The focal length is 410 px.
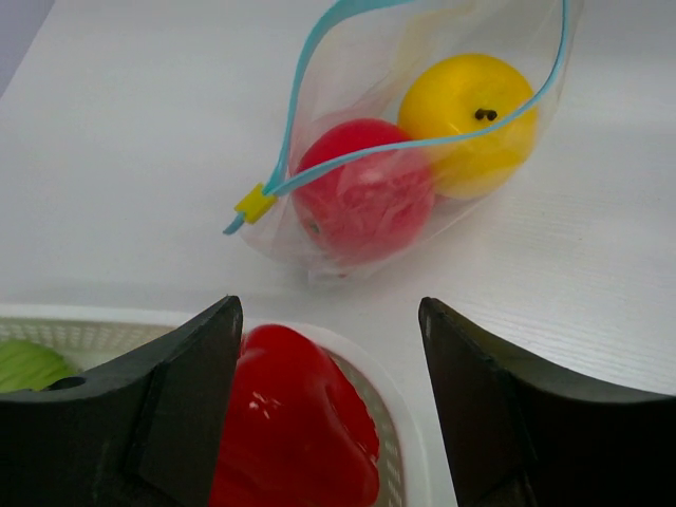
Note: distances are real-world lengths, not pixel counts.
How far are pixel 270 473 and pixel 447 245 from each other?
0.203 metres

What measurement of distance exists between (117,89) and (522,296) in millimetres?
417

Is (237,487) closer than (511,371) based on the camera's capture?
No

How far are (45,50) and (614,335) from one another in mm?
594

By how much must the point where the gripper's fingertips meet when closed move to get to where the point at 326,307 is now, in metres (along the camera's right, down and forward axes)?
(-0.008, 0.018, 0.158)

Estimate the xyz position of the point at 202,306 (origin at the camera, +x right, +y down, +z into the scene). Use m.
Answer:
(-0.108, 0.039, 0.324)

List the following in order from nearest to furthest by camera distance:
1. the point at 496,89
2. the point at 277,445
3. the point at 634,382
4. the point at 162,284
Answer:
the point at 277,445
the point at 496,89
the point at 634,382
the point at 162,284

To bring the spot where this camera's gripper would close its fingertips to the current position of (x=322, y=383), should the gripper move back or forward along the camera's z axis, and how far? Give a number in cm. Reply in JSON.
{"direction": "forward", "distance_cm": 3.3}

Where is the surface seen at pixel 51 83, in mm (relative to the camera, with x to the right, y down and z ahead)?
(-300, -180, 424)

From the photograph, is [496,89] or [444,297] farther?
[444,297]

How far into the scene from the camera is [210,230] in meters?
0.343

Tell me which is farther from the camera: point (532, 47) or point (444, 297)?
point (532, 47)

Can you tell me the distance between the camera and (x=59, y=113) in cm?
40.9

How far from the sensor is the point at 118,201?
36.7cm

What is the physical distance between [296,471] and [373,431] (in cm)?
5.2

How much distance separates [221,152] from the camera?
36.3 cm

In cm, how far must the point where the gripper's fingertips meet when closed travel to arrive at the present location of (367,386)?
7.6

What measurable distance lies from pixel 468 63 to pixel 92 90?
37.4 cm

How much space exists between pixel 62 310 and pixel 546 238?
1.059 feet

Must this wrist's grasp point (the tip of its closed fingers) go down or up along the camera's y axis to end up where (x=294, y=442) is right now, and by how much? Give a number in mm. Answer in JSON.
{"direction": "down", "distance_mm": 52}

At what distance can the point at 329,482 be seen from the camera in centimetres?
16.6

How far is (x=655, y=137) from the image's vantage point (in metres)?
0.302

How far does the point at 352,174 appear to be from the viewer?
19.8cm

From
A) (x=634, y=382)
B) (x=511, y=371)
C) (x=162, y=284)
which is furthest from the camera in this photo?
(x=162, y=284)

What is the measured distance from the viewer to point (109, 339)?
0.918 ft

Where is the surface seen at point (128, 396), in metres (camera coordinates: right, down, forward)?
(-0.035, 0.023, 0.067)

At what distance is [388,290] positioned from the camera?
0.303 meters
